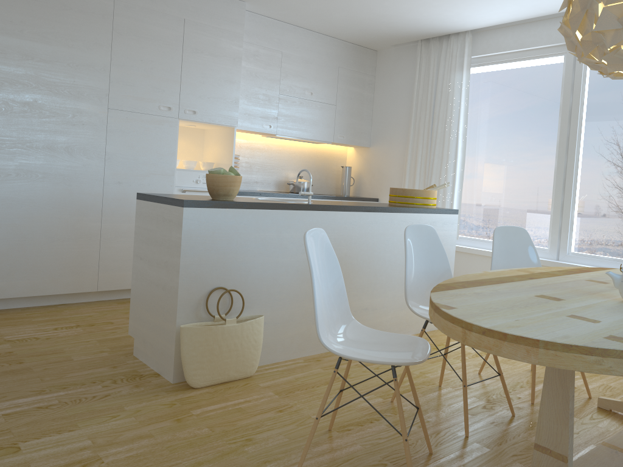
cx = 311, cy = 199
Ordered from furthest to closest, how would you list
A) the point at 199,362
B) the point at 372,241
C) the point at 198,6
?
the point at 198,6, the point at 372,241, the point at 199,362

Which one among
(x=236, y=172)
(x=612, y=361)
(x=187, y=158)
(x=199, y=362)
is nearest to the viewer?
(x=612, y=361)

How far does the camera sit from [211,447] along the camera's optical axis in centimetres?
215

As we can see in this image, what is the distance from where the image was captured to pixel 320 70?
19.3ft

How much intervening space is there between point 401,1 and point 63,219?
3.30 metres

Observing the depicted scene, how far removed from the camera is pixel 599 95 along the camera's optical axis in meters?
4.58

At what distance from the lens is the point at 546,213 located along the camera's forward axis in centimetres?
490

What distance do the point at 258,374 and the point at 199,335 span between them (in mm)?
487

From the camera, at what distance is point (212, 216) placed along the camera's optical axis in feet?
9.35

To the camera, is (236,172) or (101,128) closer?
(236,172)

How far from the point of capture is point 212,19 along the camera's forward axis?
4.77m

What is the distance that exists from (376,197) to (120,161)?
122 inches

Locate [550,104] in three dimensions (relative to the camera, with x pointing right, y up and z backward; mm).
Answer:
(2173, 862, -4901)

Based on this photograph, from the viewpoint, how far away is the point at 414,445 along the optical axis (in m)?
2.29

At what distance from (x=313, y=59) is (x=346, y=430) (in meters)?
4.25

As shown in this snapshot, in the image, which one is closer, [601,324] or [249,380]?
[601,324]

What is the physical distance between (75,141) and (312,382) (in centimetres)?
258

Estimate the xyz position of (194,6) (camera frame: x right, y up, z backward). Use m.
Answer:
(-1.01, 1.66, -4.65)

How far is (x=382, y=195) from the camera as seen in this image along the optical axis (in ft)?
20.6

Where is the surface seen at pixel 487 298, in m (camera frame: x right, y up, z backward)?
(0.61, -0.34, -1.85)

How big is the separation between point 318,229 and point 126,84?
9.16ft

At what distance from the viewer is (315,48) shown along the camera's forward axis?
5.81 meters

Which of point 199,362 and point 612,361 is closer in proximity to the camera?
point 612,361
